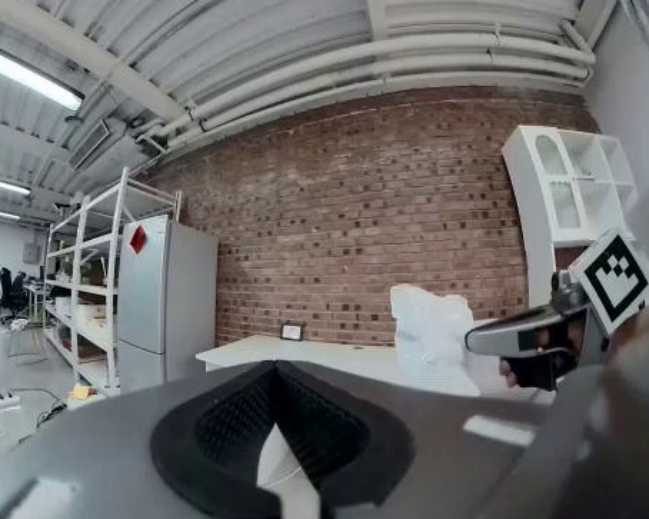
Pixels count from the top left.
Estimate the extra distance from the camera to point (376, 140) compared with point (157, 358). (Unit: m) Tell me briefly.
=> Roughly 0.54 m.
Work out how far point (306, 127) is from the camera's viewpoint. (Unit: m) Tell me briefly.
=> 1.61 m, roughly.
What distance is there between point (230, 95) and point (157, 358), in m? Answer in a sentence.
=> I'd say 1.91 m.
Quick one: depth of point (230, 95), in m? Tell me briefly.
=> Maybe 1.29 m.
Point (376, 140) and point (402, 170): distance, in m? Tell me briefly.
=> Just about 0.30 m.
